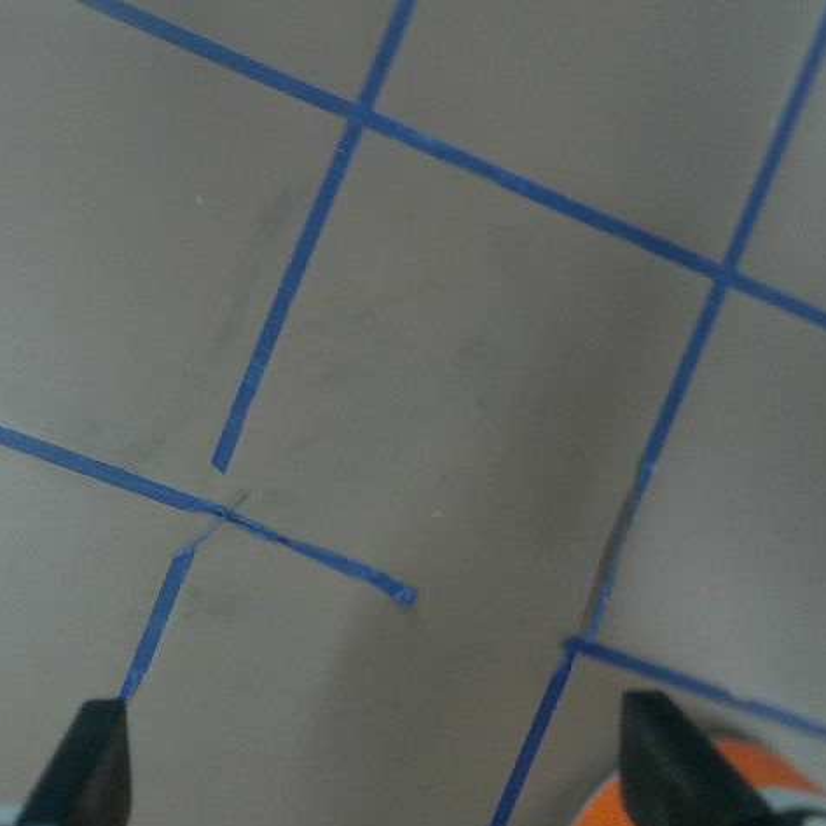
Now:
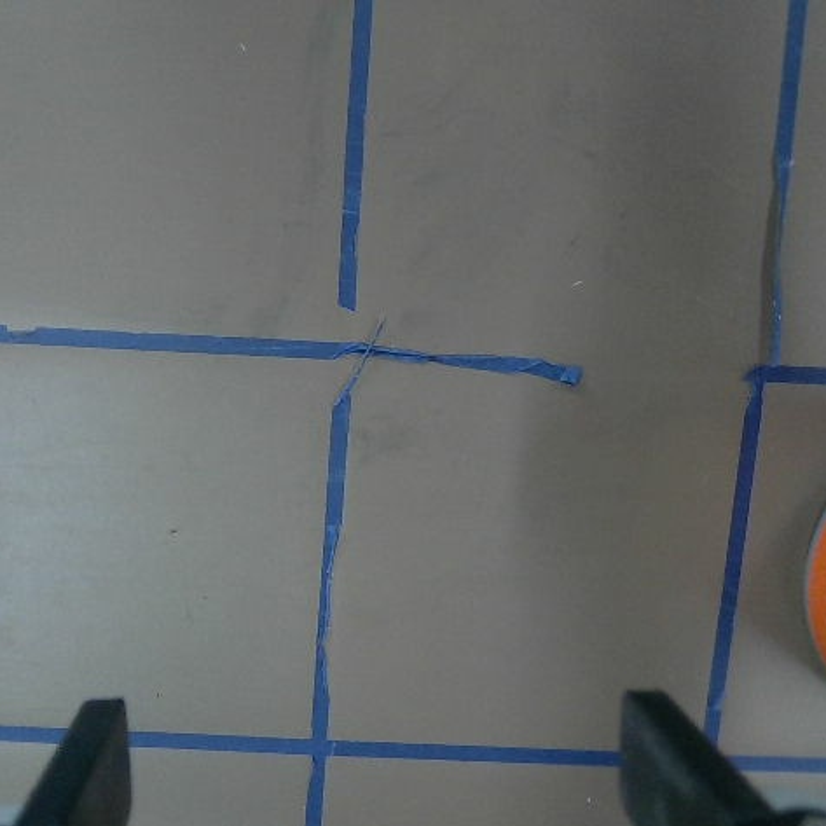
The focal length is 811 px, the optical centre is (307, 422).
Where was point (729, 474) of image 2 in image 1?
[521, 729]
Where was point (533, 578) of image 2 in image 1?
[313, 777]
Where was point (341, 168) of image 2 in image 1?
[254, 339]
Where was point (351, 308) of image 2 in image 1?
[222, 470]
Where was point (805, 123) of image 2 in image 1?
[676, 436]
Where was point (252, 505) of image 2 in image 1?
[64, 628]
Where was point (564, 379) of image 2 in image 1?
[399, 597]
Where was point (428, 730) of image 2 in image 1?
out of view
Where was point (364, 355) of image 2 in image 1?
[220, 518]
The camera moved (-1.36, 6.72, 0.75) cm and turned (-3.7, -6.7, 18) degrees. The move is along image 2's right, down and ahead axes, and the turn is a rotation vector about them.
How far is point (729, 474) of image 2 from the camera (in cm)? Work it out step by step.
Match in image 1: (521, 729)
Lens distortion: small
Corrected for the turn = (521, 729) rotated by (3.7, 6.7, -18) degrees = (699, 586)
Shift in y = 586 - 474 = 112 px
Pixels from centre = 586 - 422 = 164 px
Depth = (focal length * move down - pixels from centre * move ahead) / shift = (811 * 6.72 - 164 * 0.75) / 112 = (5449.92 - 123) / 112 = 5326.92 / 112 = 47.6 cm
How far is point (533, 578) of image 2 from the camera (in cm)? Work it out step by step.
Match in image 1: (313, 777)
Lens distortion: small
Corrected for the turn = (313, 777) rotated by (3.7, 6.7, -18) degrees = (506, 688)
Shift in y = 688 - 578 = 110 px
Pixels from centre = 688 - 422 = 266 px
Depth = (focal length * move down - pixels from centre * move ahead) / shift = (811 * 6.72 - 266 * 0.75) / 110 = (5449.92 - 199.5) / 110 = 5250.42 / 110 = 47.7 cm
